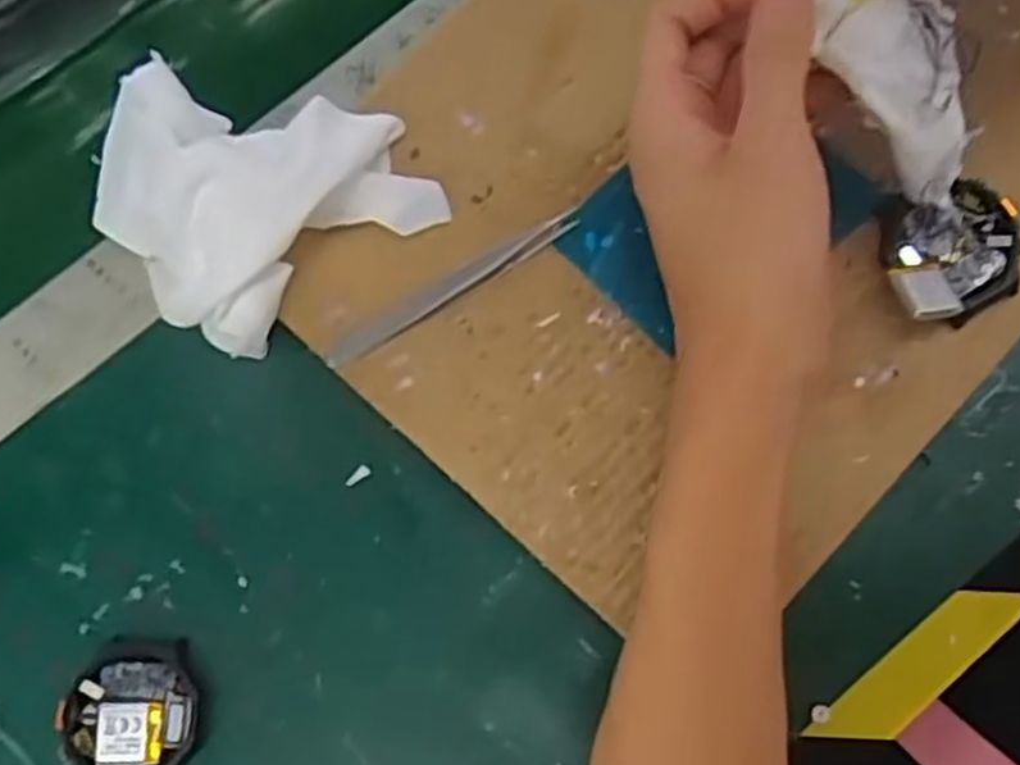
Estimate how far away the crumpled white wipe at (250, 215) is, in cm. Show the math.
Opposite edges: (120, 81), (281, 303)
Real span parallel to the image plane ≈ 9.9 cm
Span in the image = √((281 - 120)² + (303 - 81)²) = 274 px
Focal length ≈ 980 px
Depth = focal length × real span / span in the image = 980 × 9.9 / 274 = 35.4 cm
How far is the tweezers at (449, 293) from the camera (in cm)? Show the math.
Opposite edges: (326, 363), (578, 211)
Real span parallel to the image plane ≈ 11.0 cm
Span in the image = √((578 - 326)² + (363 - 211)²) = 294 px
Depth = focal length × real span / span in the image = 980 × 11.0 / 294 = 36.7 cm
